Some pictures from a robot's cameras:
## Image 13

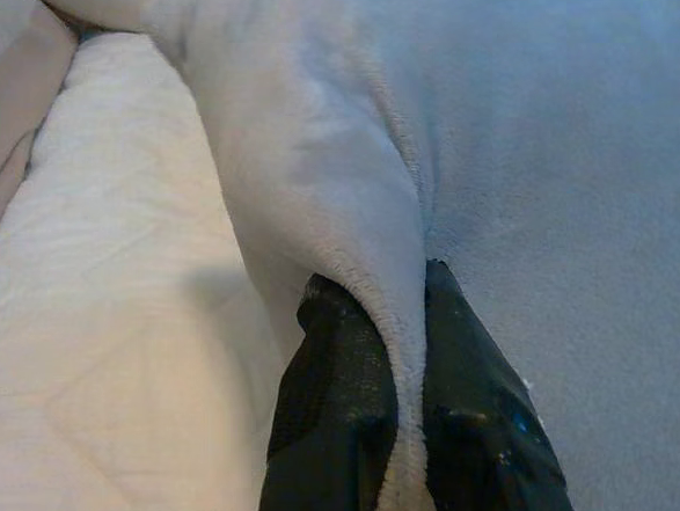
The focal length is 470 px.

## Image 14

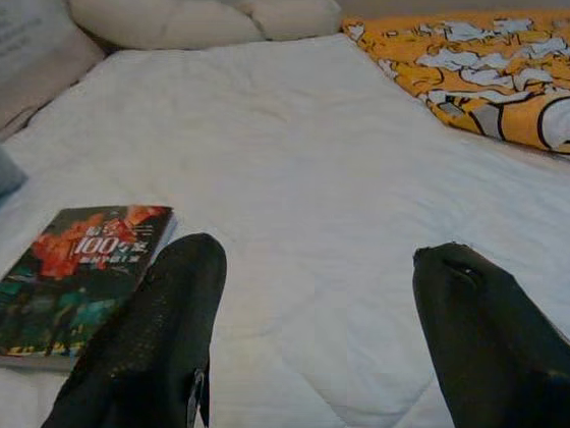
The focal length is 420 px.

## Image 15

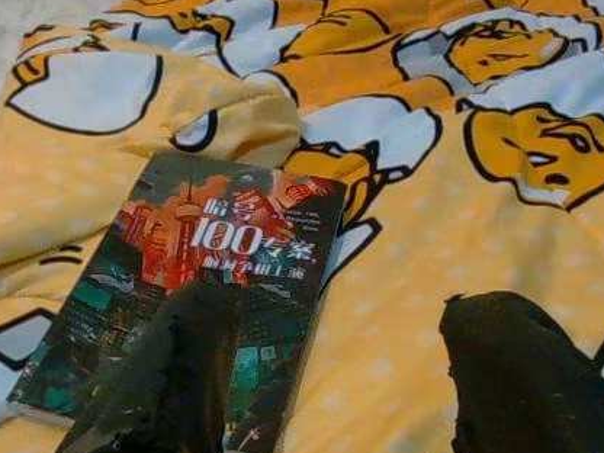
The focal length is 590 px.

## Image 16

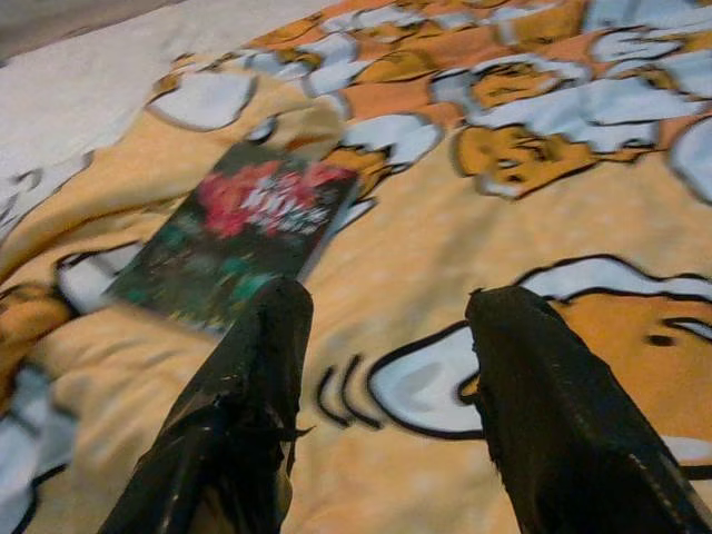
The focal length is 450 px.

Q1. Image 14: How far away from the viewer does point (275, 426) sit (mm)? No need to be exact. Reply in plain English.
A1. Approximately 294 mm.

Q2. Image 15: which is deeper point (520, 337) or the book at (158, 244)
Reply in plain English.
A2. The book at (158, 244) lies farther out.

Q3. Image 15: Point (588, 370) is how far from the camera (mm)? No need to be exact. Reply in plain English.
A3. Its depth is about 74 mm.

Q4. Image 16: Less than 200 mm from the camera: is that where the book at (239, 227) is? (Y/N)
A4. N

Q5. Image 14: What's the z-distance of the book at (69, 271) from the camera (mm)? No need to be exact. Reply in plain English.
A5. Roughly 401 mm.

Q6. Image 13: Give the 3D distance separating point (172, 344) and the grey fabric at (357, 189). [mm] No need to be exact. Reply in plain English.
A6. Close to 288 mm.

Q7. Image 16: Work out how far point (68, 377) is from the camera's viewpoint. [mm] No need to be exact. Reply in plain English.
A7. 296 mm from the camera.

